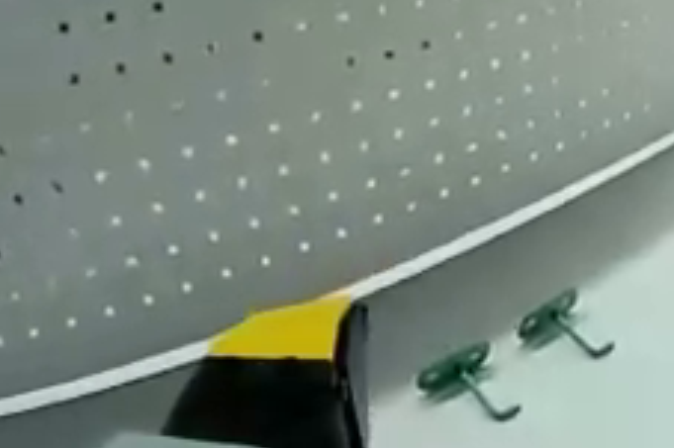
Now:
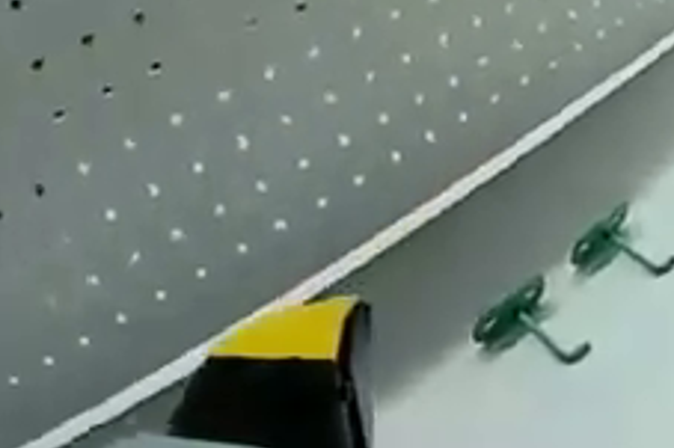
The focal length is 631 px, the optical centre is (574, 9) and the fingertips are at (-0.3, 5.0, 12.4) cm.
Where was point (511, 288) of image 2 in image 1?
[455, 349]
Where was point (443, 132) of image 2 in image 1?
[425, 203]
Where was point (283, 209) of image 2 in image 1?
[270, 246]
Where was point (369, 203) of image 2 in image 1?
[348, 255]
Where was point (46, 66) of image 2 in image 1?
[80, 83]
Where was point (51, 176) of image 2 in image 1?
[70, 177]
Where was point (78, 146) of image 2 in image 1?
[98, 157]
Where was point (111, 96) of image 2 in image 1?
[133, 120]
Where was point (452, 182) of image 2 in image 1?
[426, 250]
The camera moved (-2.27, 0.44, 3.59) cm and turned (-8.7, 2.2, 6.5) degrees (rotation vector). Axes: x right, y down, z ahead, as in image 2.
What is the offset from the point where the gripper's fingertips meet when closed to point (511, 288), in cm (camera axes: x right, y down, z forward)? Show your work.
In image 1: (455, 349)
Lens distortion: too large to triangulate
Depth: about 29.7 cm
Right of the camera: about -3.2 cm
Down from the camera: about 14.2 cm
Offset = (right, down, depth) - fingertips = (-3.2, 14.2, 29.7) - (-0.3, 5.0, 12.4) = (-2.9, 9.2, 17.3) cm
If I closed now, would that point be between the fingertips? no
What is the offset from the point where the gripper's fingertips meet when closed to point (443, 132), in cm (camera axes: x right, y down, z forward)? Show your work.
In image 1: (425, 203)
Lens distortion: too large to triangulate
Depth: about 36.0 cm
Right of the camera: about -7.7 cm
Down from the camera: about 7.2 cm
Offset = (right, down, depth) - fingertips = (-7.7, 7.2, 36.0) - (-0.3, 5.0, 12.4) = (-7.4, 2.2, 23.6) cm
If I closed now, would that point be between the fingertips? no
